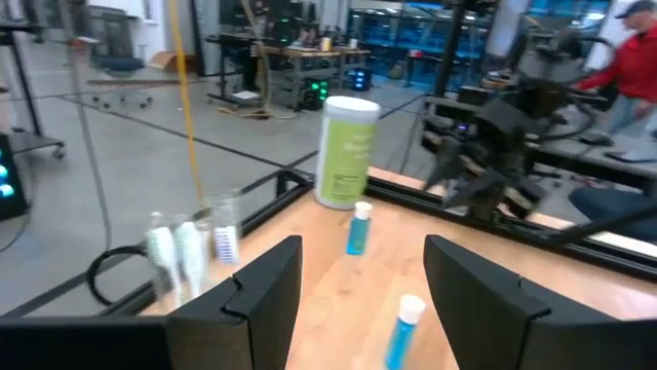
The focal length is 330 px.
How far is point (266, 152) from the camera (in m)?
3.25
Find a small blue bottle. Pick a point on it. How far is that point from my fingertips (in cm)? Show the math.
Where the fingertips would meet: at (362, 246), depth ≈ 11.0 cm
Small blue bottle: at (359, 227), depth ≈ 53.4 cm
Ahead = object depth − fingertip depth = 53.4 − 11.0 = 42.4 cm
Right of the fingertips ≈ 3.6 cm
Down from the fingertips ≈ 4.4 cm
Total distance = √(ahead² + right² + down²) = √(42.4² + 3.6² + 4.4²) = 42.8 cm
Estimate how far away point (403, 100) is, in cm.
569.4
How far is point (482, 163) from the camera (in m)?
0.43
